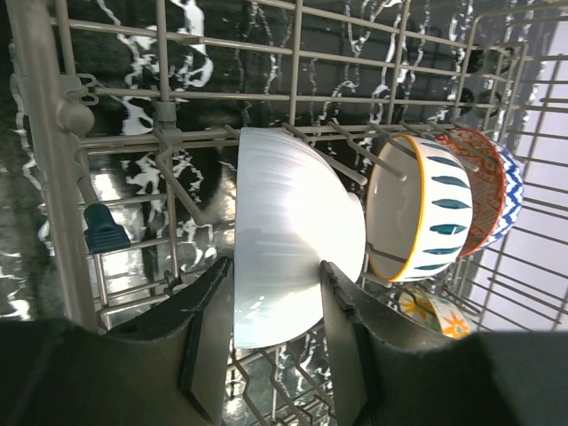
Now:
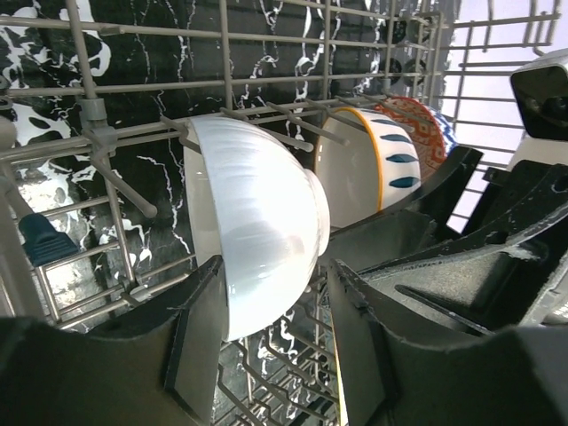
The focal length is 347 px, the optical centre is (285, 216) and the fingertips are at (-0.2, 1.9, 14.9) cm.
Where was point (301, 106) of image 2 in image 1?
[364, 130]
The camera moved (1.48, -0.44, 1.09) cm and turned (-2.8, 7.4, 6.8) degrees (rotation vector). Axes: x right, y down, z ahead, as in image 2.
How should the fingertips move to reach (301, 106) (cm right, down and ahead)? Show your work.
Match in image 1: (364, 130)
Lens distortion: small
Corrected for the turn = (364, 130) rotated by (2.8, -7.4, -6.8) degrees = (307, 107)
Disparity in x = 307 − 301 = 6 px, too small to triangulate
Estimated depth ≈ 31.6 cm
Right of the camera = (x − centre x) × depth ÷ focal length = (301 − 285) × 31.6 ÷ 347 = 1.5 cm
Down from the camera = (y − centre y) × depth ÷ focal length = (106 − 216) × 31.6 ÷ 347 = -10.0 cm
From the fingertips = (right, down, depth) − fingertips = (1.5, -10.0, 31.6) − (-0.2, 1.9, 14.9) = (1.7, -11.9, 16.7) cm
Between the fingers? no
